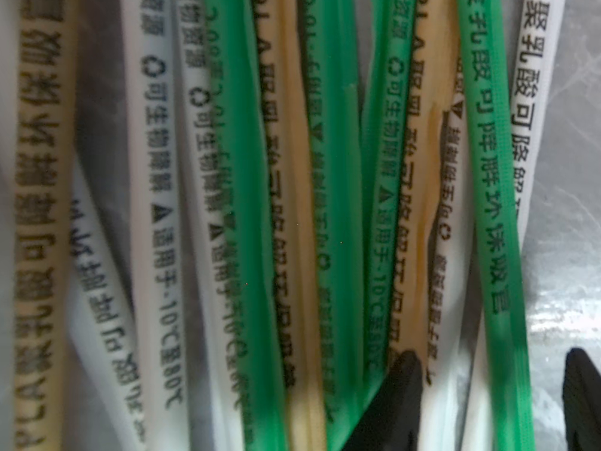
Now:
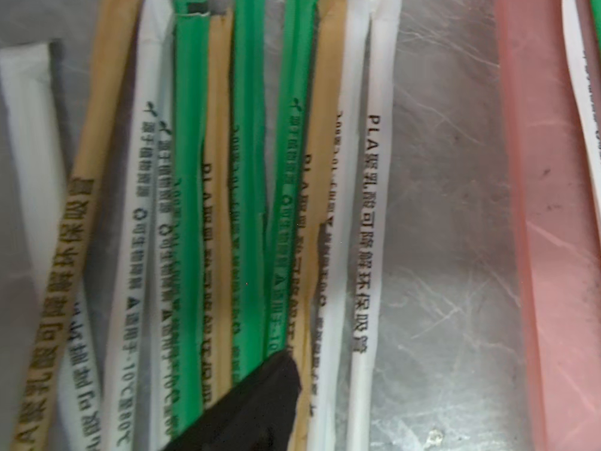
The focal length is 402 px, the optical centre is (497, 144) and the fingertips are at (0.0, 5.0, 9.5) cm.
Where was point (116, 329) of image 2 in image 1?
[141, 249]
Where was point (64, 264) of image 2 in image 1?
[38, 141]
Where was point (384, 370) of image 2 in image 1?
[528, 331]
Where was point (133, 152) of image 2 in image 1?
out of view
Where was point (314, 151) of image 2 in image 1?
out of view
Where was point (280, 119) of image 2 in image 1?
out of view
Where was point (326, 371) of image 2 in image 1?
[448, 327]
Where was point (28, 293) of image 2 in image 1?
out of view
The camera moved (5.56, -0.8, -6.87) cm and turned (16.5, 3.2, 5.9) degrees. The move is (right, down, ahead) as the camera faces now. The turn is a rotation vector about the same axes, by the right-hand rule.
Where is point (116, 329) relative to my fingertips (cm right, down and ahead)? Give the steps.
Match in image 1: (141, 249)
Lens distortion: small
Corrected for the turn = (141, 249) rotated by (-16.5, -3.2, -5.9) degrees = (61, 446)
Parallax in y = 446 - 329 = 117 px
Pixels from centre = 446 - 144 = 302 px
Depth = (focal length × move down - pixels from centre × move ahead) / parallax = (402 × (-0.8) - 302 × (-6.87)) / 117 = (-321.6 - (-2074.74)) / 117 = 1753.14 / 117 = 15.0 cm
Right of the camera ≈ -14.3 cm
Down from the camera ≈ 6.5 cm
From the fingertips = (right, down, depth) - fingertips = (-14.3, 6.5, 15.0) - (0.0, 5.0, 9.5) = (-14.3, 1.5, 5.5) cm
If I closed now, would that point be between the fingertips? no
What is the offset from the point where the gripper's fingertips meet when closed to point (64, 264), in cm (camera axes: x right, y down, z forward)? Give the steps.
Match in image 1: (38, 141)
Lens distortion: small
Corrected for the turn = (38, 141) rotated by (-16.5, -3.2, -5.9) degrees = (-40, 320)
Parallax in x = -40 - 64 = -104 px
Pixels from centre = -40 - 497 = -537 px
Depth = (focal length × move right - pixels from centre × move ahead) / parallax = (402 × 5.56 - (-537) × (-6.87)) / (-104) = (2235.12 - 3689.19) / (-104) = -1454.07 / (-104) = 14.0 cm
Right of the camera ≈ -15.1 cm
Down from the camera ≈ 3.9 cm
From the fingertips = (right, down, depth) - fingertips = (-15.1, 3.9, 14.0) - (0.0, 5.0, 9.5) = (-15.1, -1.1, 4.5) cm
If I closed now, would that point be between the fingertips? no
